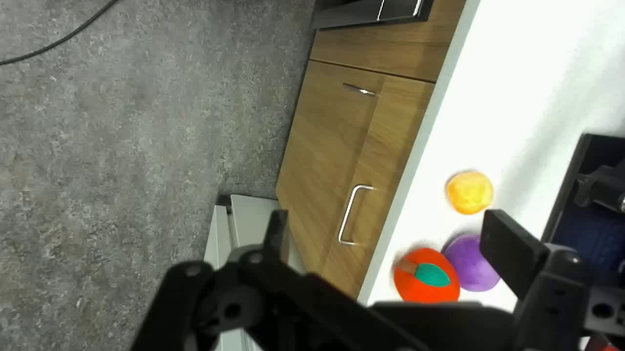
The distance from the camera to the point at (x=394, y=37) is 596mm.
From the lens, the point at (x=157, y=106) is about 1151mm away.
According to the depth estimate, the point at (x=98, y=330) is 1405mm from the camera.
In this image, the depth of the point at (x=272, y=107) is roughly 1232mm.
